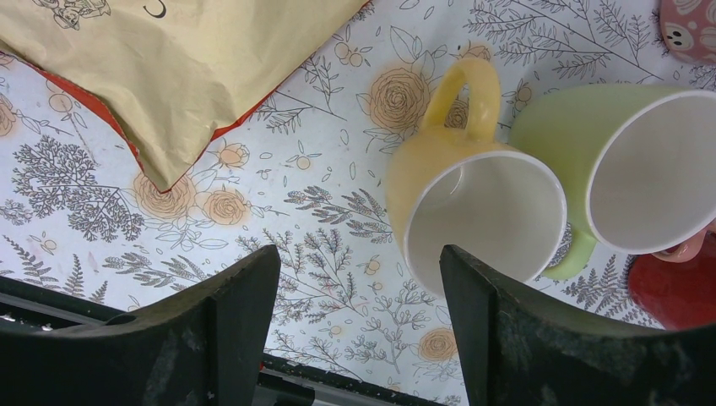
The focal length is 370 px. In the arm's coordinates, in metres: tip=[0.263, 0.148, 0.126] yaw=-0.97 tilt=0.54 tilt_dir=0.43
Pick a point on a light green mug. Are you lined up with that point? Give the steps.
Light green mug: at (630, 211)
Where the gripper would land: (344, 177)
Error right in the picture ≈ 0.160 m
Error up in the picture ≈ -0.005 m
Picture right, in the arm's axes = (cos(yaw), sin(yaw)) = (cos(-0.97), sin(-0.97)) = (0.565, -0.825)
Picture up, in the arm's axes = (-sin(yaw), cos(yaw)) = (0.825, 0.565)
Move = error right × picture right + error up × picture up = 0.160 × (0.565, -0.825) + (-0.005) × (0.825, 0.565) = (0.086, -0.135) m
New position = tip + move = (0.263, 0.148) + (0.086, -0.135) = (0.349, 0.013) m
Distance to move = √(0.086² + (-0.135)²) = 0.160 m
Lined up (within 0.02 m)? 0.160 ≥ 0.02, so no
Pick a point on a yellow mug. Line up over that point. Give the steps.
Yellow mug: at (475, 196)
Where the gripper would land: (344, 177)
Error right in the picture ≈ 0.089 m
Error up in the picture ≈ -0.010 m
Picture right, in the arm's axes = (cos(yaw), sin(yaw)) = (cos(-0.97), sin(-0.97)) = (0.565, -0.825)
Picture up, in the arm's axes = (-sin(yaw), cos(yaw)) = (0.825, 0.565)
Move = error right × picture right + error up × picture up = 0.089 × (0.565, -0.825) + (-0.010) × (0.825, 0.565) = (0.042, -0.079) m
New position = tip + move = (0.263, 0.148) + (0.042, -0.079) = (0.305, 0.069) m
Distance to move = √(0.042² + (-0.079)²) = 0.089 m
Lined up to begin with (within 0.02 m)? 0.089 ≥ 0.02, so no
